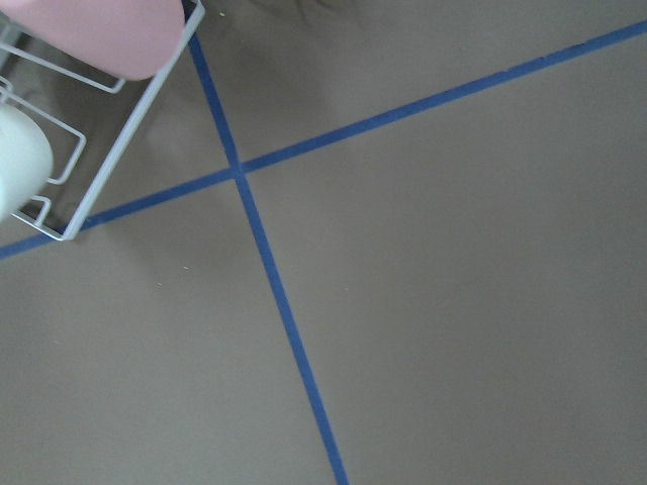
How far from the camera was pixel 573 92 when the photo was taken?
38.2 centimetres

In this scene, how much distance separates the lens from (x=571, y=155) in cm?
38.4

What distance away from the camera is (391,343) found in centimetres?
39.3

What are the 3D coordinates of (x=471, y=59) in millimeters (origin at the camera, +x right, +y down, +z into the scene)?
(120, -152, 382)

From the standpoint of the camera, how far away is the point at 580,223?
386 millimetres

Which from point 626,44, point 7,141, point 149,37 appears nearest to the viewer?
point 7,141

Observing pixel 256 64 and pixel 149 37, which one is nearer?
pixel 149 37

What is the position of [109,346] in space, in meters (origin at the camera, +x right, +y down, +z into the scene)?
(-0.180, 0.085, 0.396)

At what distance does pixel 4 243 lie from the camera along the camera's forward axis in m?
0.393

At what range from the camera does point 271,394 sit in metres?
0.396

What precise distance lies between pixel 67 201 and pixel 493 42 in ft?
1.227

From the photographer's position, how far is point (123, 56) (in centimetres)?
29.9

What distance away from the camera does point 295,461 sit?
0.398m

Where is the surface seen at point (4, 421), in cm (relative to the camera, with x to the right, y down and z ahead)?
(-27.3, 15.1, 40.0)

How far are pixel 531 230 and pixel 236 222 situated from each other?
0.244 meters

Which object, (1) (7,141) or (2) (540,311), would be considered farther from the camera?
(2) (540,311)

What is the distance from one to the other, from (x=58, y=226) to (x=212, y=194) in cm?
13.2

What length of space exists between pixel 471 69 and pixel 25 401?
466mm

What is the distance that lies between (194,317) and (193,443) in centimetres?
10.7

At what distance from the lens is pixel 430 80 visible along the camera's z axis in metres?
0.383

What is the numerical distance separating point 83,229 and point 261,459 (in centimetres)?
24.4

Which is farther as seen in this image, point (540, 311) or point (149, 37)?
point (540, 311)

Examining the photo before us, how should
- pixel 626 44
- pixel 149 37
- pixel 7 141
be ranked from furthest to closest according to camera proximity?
pixel 626 44
pixel 149 37
pixel 7 141
